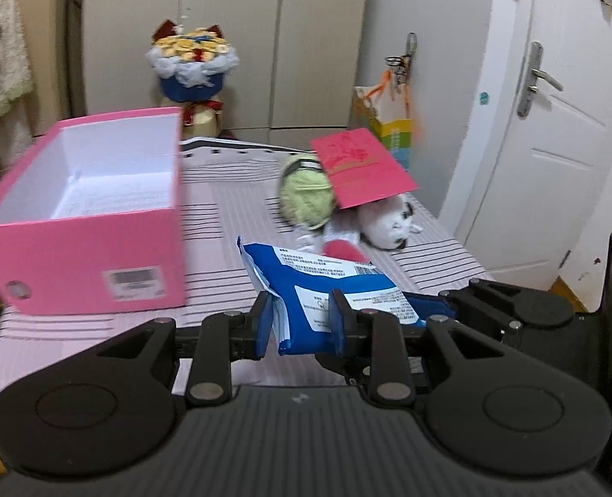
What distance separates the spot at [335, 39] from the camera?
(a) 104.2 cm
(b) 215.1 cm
(a)
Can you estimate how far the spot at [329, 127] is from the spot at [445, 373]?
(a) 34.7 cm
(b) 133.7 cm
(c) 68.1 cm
(b)
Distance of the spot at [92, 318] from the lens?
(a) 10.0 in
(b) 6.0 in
(a)
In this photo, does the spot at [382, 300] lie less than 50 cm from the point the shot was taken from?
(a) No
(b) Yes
(b)
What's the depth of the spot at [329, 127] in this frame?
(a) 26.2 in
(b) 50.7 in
(b)
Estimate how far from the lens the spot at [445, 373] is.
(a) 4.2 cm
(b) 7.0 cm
(b)
